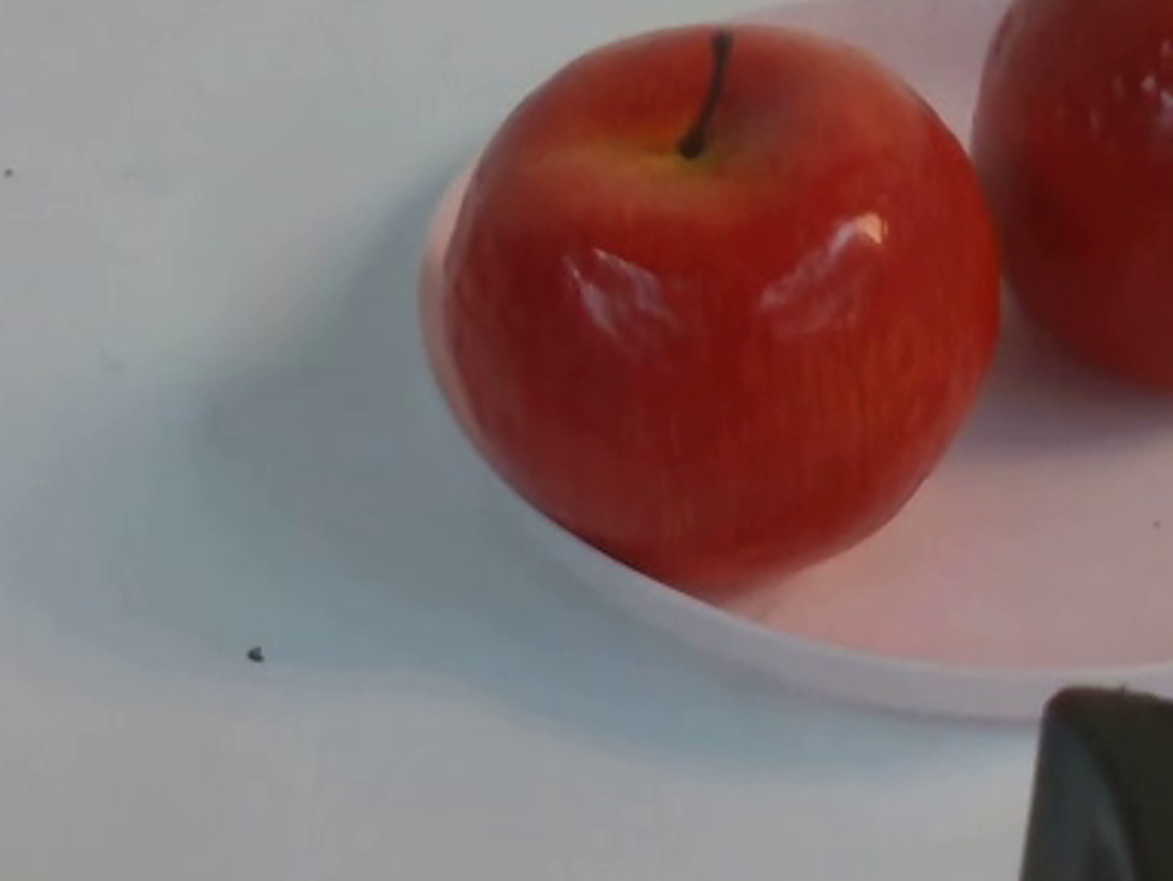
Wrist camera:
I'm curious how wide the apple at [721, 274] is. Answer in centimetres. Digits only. 7.8
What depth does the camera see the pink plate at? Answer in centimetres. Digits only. 29.1
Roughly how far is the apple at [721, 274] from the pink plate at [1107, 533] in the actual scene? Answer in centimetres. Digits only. 9.4
